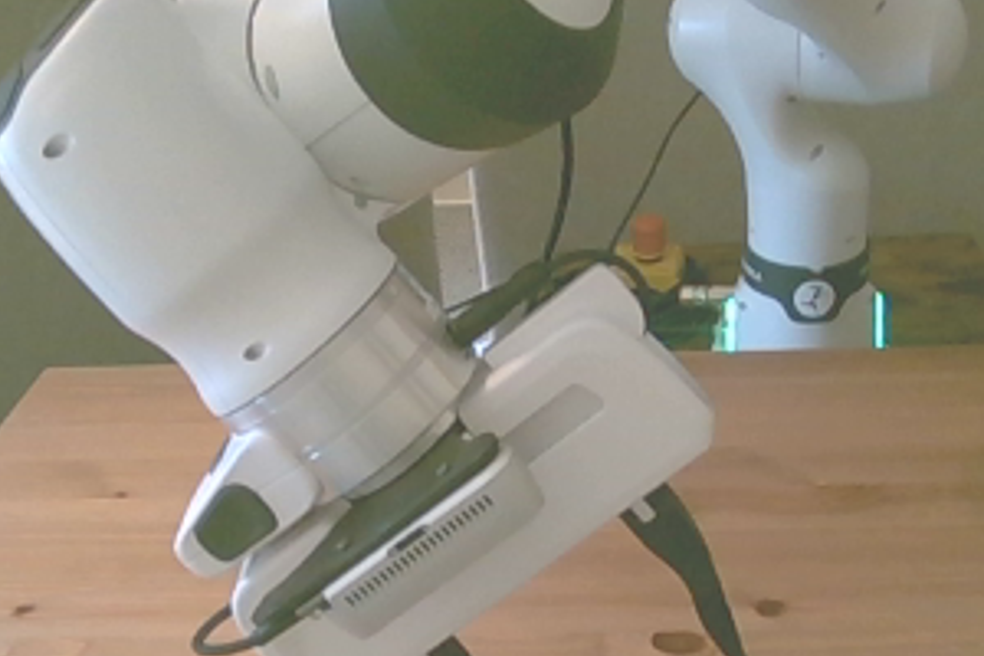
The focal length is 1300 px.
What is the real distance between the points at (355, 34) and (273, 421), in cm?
13.1
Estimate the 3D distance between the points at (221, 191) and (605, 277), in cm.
13.6
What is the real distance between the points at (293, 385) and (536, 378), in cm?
8.6
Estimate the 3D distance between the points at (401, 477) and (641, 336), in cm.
10.2
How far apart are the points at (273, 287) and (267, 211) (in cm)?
2.5
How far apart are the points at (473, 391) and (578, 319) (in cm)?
4.6
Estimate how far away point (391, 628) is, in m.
0.51
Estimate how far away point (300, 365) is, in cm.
43.4
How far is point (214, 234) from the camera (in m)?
0.42
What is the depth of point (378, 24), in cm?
41.1
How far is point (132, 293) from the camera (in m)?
0.42
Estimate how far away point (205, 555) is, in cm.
47.2
